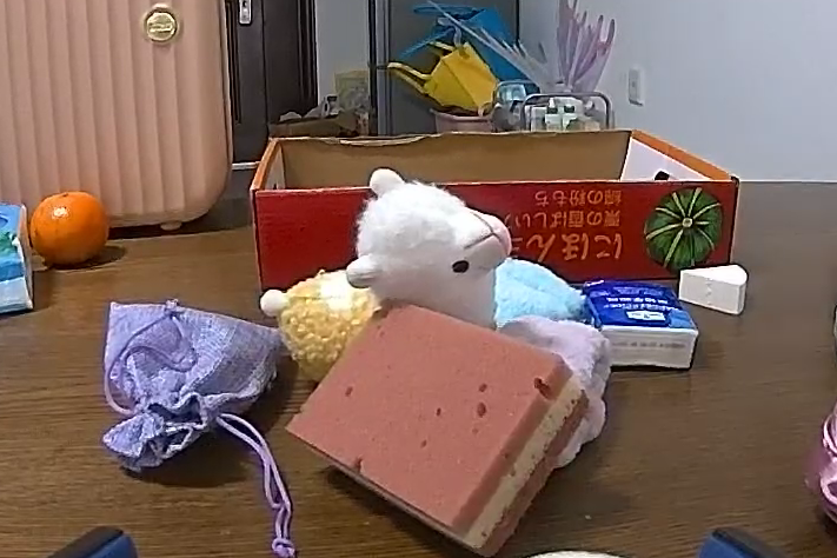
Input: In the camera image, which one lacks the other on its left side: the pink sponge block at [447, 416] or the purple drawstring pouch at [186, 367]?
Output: The purple drawstring pouch
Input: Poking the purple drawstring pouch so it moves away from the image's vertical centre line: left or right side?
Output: Right
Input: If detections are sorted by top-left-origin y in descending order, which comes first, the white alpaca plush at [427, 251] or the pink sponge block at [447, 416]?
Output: The pink sponge block
